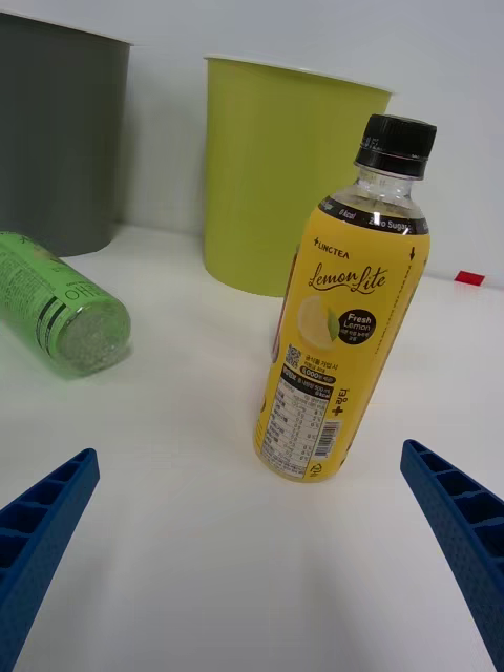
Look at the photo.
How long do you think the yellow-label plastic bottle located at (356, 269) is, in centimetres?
20.3 centimetres.
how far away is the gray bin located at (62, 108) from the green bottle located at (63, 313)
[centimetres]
24.9 centimetres.
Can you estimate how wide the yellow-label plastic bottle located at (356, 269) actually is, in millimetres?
59 millimetres.
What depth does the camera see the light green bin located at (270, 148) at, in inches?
15.6 inches.
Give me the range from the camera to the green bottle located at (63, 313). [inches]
11.0 inches.
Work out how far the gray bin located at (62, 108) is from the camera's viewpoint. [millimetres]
401 millimetres.
